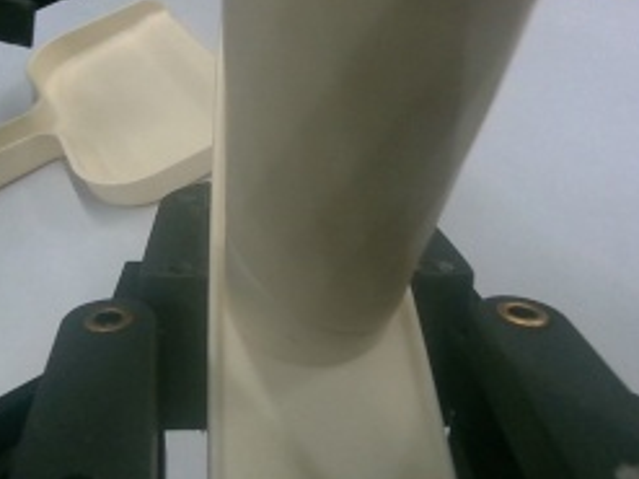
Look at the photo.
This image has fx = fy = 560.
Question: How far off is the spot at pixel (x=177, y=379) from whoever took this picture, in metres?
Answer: I'd estimate 0.078 m.

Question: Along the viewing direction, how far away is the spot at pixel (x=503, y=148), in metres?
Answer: 0.258 m.

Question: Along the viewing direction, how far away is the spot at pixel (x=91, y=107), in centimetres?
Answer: 31.9 cm.

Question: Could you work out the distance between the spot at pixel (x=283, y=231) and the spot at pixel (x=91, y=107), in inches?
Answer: I'd say 11.7 in.

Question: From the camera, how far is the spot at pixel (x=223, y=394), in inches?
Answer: I'd estimate 2.8 in.

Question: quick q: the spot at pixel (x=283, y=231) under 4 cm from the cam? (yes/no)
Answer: no

